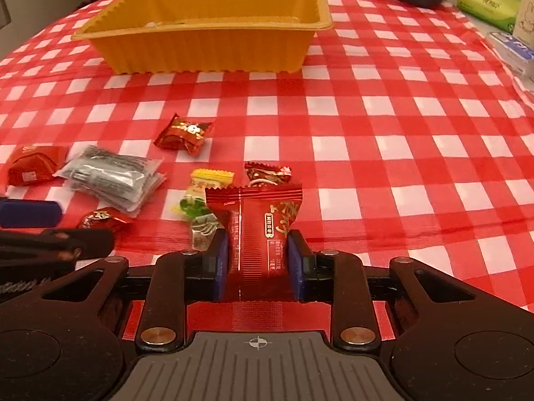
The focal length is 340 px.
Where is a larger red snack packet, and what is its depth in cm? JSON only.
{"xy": [257, 215], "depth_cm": 14.3}
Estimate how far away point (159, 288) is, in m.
0.07
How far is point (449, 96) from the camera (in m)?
0.31
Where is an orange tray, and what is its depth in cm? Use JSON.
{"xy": [150, 31], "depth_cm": 29.9}
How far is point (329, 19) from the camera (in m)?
0.29
